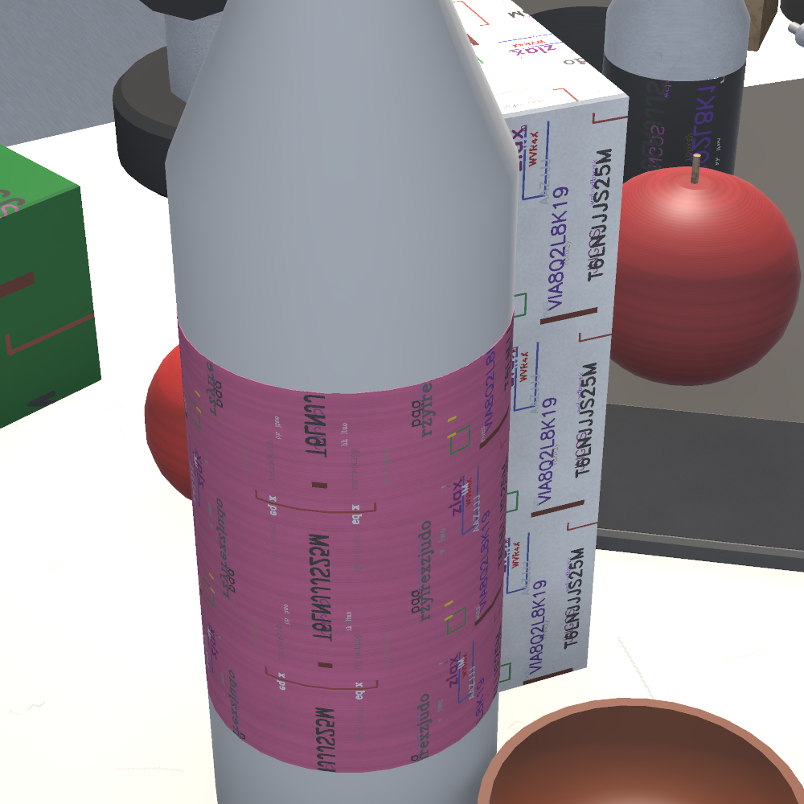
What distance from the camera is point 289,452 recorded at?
388 millimetres

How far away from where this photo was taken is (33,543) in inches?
22.76

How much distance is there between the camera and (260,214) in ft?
1.180

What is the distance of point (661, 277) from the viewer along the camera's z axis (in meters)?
0.604

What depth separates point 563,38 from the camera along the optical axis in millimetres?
832

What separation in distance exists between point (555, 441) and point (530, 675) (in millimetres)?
81

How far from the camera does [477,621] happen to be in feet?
1.418

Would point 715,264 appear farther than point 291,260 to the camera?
Yes

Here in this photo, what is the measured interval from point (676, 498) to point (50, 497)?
0.673ft

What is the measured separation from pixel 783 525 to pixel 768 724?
0.262 ft

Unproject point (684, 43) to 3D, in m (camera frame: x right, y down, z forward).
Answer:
(0.101, -0.129, 0.650)

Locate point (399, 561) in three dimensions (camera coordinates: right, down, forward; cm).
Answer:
(-0.1, 3.6, 40.5)

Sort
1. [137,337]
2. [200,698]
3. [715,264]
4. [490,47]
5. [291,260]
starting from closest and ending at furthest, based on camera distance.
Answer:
[291,260]
[490,47]
[200,698]
[715,264]
[137,337]

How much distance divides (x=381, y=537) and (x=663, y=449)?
0.223 m

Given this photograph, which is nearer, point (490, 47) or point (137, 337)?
point (490, 47)

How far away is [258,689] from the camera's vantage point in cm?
43.2

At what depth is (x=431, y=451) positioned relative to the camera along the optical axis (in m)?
0.392

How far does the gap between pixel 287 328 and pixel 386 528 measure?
2.17 inches

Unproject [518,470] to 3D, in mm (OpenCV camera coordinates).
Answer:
(31, 18, 477)

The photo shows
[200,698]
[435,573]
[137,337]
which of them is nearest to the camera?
[435,573]

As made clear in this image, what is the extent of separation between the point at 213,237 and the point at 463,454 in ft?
0.247

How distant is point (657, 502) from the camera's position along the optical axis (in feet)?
1.894

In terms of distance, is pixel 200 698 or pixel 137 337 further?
pixel 137 337
